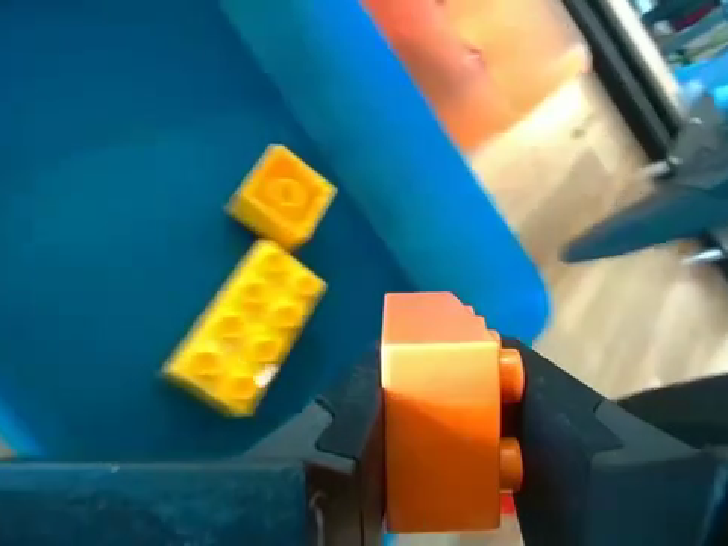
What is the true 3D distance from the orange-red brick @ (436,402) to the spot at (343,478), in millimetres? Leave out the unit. 29
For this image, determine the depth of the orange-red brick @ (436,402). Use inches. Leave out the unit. 3.2
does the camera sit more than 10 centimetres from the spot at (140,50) yes
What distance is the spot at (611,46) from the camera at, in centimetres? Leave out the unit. 45.9
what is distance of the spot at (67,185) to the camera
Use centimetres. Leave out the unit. 19.5
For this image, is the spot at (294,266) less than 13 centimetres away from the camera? no
